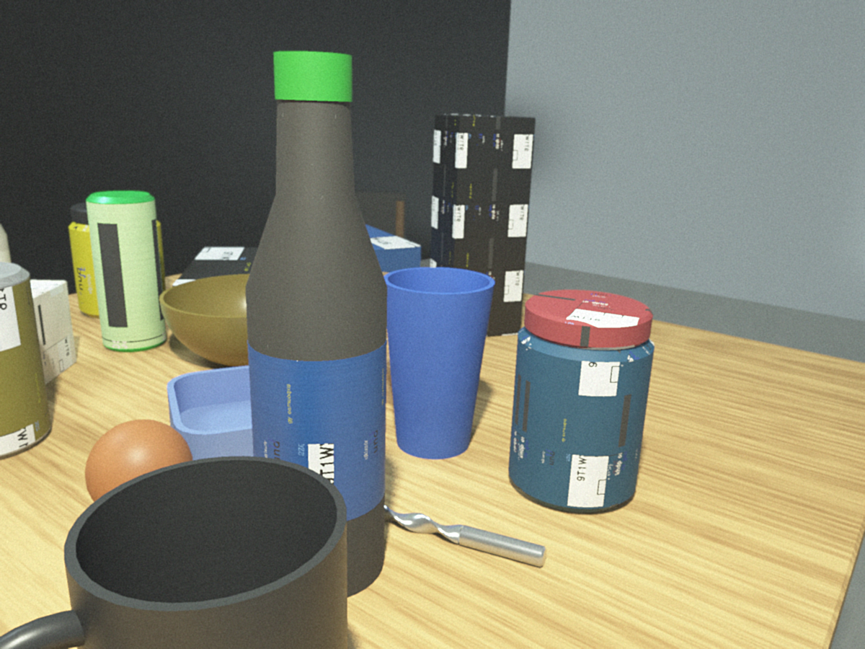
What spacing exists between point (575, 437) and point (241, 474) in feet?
0.617

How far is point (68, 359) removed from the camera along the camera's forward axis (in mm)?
572

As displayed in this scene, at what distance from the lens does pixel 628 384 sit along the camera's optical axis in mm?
366

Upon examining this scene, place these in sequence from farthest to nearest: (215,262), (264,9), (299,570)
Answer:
(264,9), (215,262), (299,570)

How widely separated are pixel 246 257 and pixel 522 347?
51.9 cm

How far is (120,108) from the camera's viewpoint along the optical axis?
3.565 m

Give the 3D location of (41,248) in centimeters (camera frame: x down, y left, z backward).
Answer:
(-37.4, 192.6, -345.2)

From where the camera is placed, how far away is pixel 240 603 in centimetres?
17.9

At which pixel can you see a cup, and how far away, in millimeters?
[436, 355], 416 millimeters

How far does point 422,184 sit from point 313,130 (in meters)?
5.044

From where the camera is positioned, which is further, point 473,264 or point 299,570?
point 473,264

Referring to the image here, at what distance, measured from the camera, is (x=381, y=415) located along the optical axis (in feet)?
1.013

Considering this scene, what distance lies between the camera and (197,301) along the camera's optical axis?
0.637 metres

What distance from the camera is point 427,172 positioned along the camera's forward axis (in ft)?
17.148

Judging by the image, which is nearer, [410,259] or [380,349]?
[380,349]

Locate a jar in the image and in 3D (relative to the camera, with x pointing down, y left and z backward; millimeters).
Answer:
(580, 399), at (39, -77, -364)

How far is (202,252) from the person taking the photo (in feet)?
2.738

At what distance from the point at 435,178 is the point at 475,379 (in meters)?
0.303

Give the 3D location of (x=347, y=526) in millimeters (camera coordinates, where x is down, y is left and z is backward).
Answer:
(88, 37, -306)
